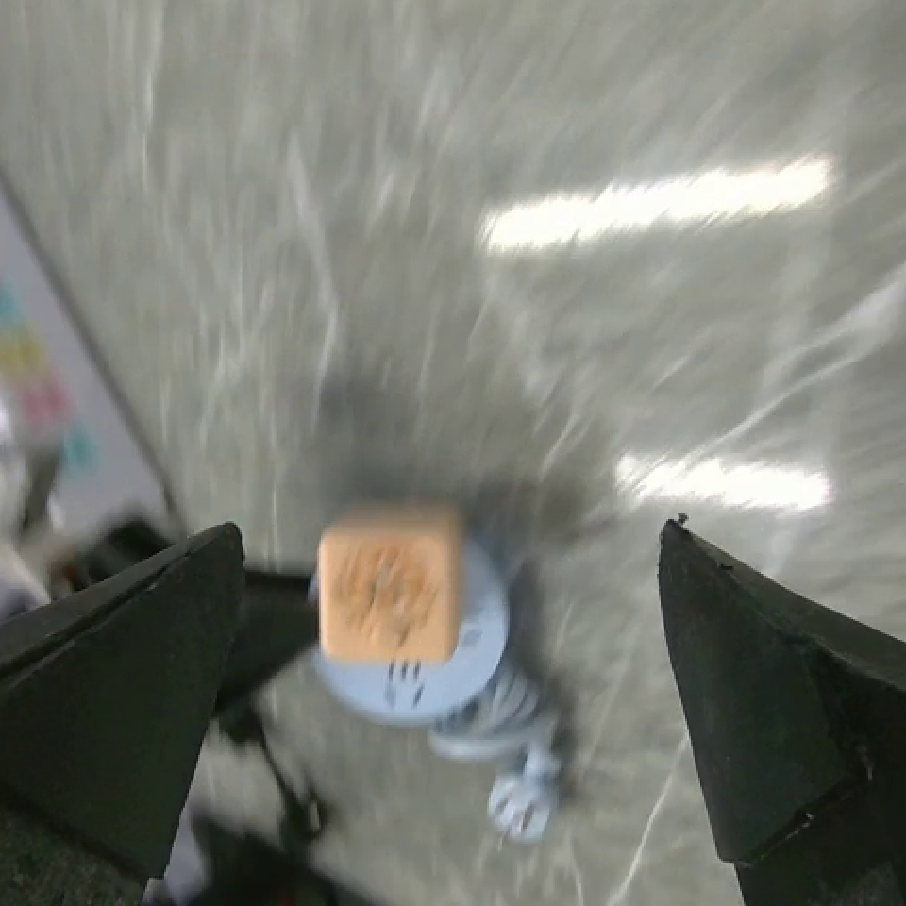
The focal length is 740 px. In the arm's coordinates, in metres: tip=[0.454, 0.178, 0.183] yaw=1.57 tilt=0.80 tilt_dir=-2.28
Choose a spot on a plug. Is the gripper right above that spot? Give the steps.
Plug: at (523, 803)
Spot straight below the gripper: (754, 358)
Error right in the picture ~ -0.077 m
Error up in the picture ~ -0.254 m
Picture right, in the arm's axes = (cos(yaw), sin(yaw)) = (cos(1.57), sin(1.57)) = (0.001, 1.000)
Picture up, in the arm's axes = (-sin(yaw), cos(yaw)) = (-1.000, 0.001)
Move = error right * picture right + error up * picture up = -0.077 * (0.001, 1.000) + (-0.254) * (-1.000, 0.001) = (0.254, -0.077) m
Target = tip + move = (0.454, 0.178) + (0.254, -0.077) = (0.708, 0.101) m
Distance to move = sqrt(0.254**2 + (-0.077)**2) = 0.265 m
Lined up (within 0.02 m)? 0.265 >= 0.02, so no
